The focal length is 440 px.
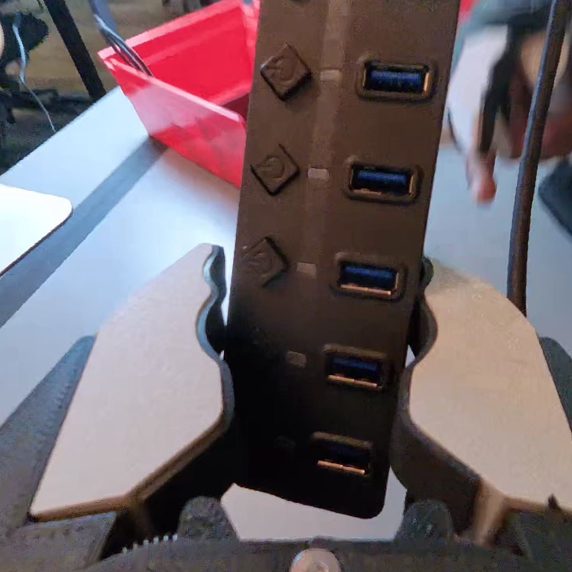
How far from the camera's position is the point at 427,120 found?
9.0cm

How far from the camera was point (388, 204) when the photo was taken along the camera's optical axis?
0.10 meters

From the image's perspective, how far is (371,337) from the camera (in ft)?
0.33

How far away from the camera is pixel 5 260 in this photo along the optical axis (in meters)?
0.45

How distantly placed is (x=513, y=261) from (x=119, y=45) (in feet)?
1.46

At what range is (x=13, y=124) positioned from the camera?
7.785ft

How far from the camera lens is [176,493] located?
0.07 metres

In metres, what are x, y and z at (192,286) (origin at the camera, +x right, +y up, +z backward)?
(-0.022, 0.000, -0.107)

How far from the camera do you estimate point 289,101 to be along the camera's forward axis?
9.8 centimetres

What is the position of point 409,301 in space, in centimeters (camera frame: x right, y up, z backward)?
(2.9, -0.3, -9.7)

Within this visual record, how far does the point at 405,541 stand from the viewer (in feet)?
0.18

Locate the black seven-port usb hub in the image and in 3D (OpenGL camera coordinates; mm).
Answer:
(353, 119), at (15, 37, -95)
